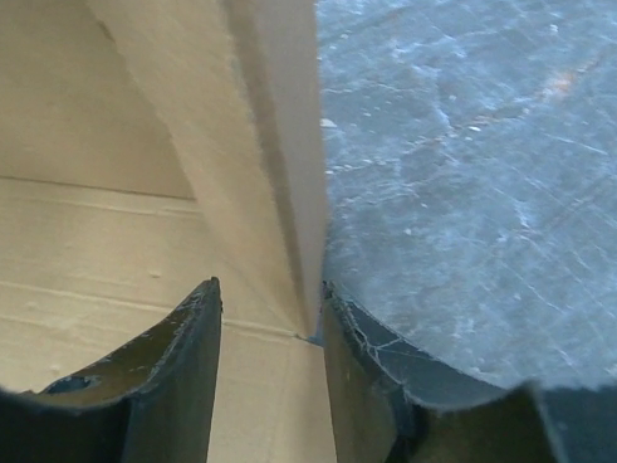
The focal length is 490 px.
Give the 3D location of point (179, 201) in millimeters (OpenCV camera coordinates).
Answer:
(-68, -15, 252)

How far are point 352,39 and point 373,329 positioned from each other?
22.6 cm

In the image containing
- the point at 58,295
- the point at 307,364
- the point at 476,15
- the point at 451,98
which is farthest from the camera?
the point at 476,15

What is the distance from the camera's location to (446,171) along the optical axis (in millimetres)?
245

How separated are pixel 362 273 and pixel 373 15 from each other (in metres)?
0.16

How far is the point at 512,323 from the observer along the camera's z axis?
0.21 metres

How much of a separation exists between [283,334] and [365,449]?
0.14 metres

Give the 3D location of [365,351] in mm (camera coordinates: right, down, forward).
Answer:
(10, 22, 91)

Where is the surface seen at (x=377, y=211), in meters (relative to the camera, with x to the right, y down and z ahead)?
(0.033, -0.009, 0.240)

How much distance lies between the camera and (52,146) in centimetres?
22.3

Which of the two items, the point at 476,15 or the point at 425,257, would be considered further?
the point at 476,15

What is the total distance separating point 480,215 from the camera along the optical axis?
23.4cm

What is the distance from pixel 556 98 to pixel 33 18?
0.24 metres

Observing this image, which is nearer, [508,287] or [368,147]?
[508,287]

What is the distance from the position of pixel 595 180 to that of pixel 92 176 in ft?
0.80

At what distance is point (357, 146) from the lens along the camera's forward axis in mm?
256

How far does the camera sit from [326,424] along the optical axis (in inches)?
7.93

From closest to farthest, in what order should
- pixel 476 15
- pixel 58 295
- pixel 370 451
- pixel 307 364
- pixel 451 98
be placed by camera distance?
1. pixel 370 451
2. pixel 307 364
3. pixel 58 295
4. pixel 451 98
5. pixel 476 15

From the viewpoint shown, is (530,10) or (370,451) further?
(530,10)

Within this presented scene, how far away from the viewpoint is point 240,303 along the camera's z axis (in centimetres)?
22.6

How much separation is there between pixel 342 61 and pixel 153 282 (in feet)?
0.53

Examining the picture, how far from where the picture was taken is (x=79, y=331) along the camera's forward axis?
0.743 ft

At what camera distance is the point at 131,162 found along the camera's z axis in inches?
8.87
